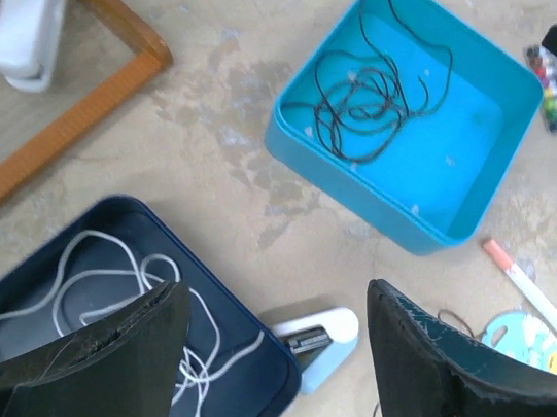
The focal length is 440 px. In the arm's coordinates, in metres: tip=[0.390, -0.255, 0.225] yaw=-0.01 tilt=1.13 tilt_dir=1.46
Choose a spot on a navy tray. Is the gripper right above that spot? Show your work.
Navy tray: pixel (249, 396)
Where the gripper would land: (237, 321)
Offset right in the picture ≈ 0.012 m
Offset up in the picture ≈ -0.055 m
Picture right, in the arm's axes = (cos(yaw), sin(yaw)) = (cos(-0.01), sin(-0.01)) = (1.000, -0.010)
Picture up, in the arm's axes = (-sin(yaw), cos(yaw)) = (0.010, 1.000)
Move = offset right × picture right + offset up × picture up = 0.012 × (1.000, -0.010) + (-0.055) × (0.010, 1.000) = (0.011, -0.055) m
Goal = tip + move = (0.390, -0.255) + (0.011, -0.055) = (0.401, -0.310) m
Distance to move = √(0.011² + (-0.055)²) = 0.056 m
Lined up (within 0.02 m)? 0.056 ≥ 0.02, so no
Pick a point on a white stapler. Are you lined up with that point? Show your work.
White stapler: pixel (25, 38)
Where the gripper would land: (237, 321)
Offset right in the picture ≈ -0.158 m
Offset up in the picture ≈ 0.185 m
Picture right, in the arm's axes = (cos(yaw), sin(yaw)) = (cos(-0.01), sin(-0.01)) = (1.000, -0.010)
Picture up, in the arm's axes = (-sin(yaw), cos(yaw)) = (0.010, 1.000)
Move = offset right × picture right + offset up × picture up = -0.158 × (1.000, -0.010) + 0.185 × (0.010, 1.000) = (-0.156, 0.187) m
Goal = tip + move = (0.390, -0.255) + (-0.156, 0.187) = (0.234, -0.068) m
Distance to move = √((-0.156)² + 0.187²) = 0.244 m
Lined up (within 0.02 m)? 0.244 ≥ 0.02, so no
